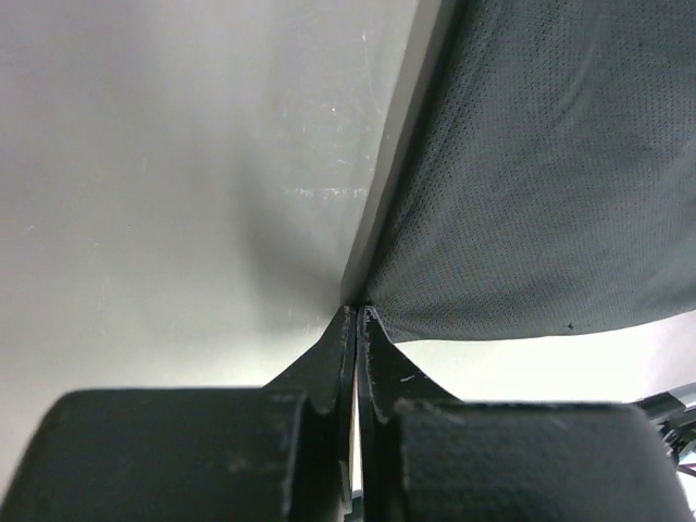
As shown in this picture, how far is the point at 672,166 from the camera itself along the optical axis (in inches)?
6.45

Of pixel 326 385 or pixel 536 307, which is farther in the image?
pixel 536 307

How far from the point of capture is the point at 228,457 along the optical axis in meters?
0.031

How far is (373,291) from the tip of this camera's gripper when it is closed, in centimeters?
1.1

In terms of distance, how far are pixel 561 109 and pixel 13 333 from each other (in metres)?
0.168

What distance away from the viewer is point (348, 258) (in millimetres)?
137

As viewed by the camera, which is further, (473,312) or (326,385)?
(473,312)

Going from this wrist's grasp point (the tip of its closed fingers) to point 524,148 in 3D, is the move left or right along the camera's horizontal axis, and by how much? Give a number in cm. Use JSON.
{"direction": "right", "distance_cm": 5.3}

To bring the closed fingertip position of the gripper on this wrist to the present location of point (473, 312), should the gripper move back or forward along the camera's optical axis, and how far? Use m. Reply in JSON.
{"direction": "forward", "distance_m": 0.025}

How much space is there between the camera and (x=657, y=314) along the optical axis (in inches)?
9.59

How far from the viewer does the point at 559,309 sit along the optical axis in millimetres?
198

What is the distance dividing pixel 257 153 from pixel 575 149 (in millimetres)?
106

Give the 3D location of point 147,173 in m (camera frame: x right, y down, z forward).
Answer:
(-0.048, -0.021, 0.099)

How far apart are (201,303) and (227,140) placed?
5.1 centimetres

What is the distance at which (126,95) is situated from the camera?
8.8cm

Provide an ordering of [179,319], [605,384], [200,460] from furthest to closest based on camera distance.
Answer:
[605,384] → [179,319] → [200,460]

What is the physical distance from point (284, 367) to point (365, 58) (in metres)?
0.107

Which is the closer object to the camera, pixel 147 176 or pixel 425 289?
pixel 147 176

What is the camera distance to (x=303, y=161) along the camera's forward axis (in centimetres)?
11.2

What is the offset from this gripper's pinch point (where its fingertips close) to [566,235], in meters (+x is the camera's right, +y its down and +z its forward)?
(0.083, -0.030, 0.017)

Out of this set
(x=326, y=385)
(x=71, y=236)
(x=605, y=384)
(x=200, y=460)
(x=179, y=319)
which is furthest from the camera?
(x=605, y=384)

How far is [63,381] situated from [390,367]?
10.0 centimetres

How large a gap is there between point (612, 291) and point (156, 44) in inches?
8.46

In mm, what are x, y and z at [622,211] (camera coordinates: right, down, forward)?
(109, -20, 170)

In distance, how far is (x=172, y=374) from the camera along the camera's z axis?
13.8cm

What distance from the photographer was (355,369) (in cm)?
9.2

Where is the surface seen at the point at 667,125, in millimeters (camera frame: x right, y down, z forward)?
(111, -48, 149)
